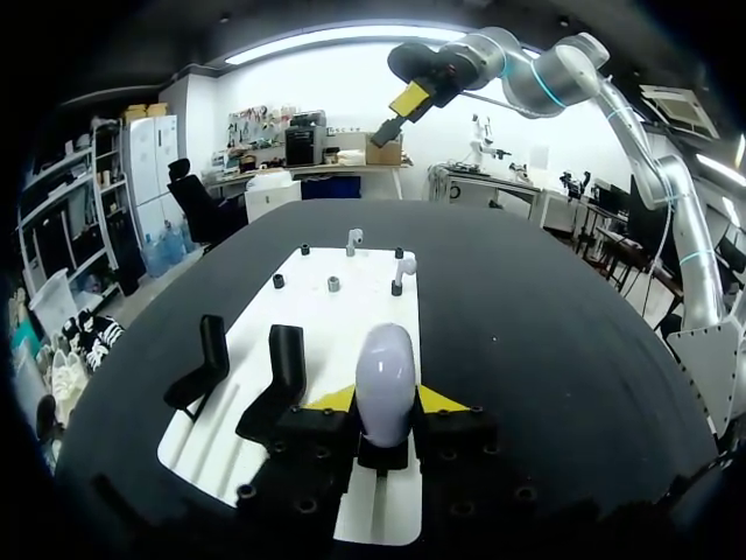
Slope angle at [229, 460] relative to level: 1 degree
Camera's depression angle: 31 degrees
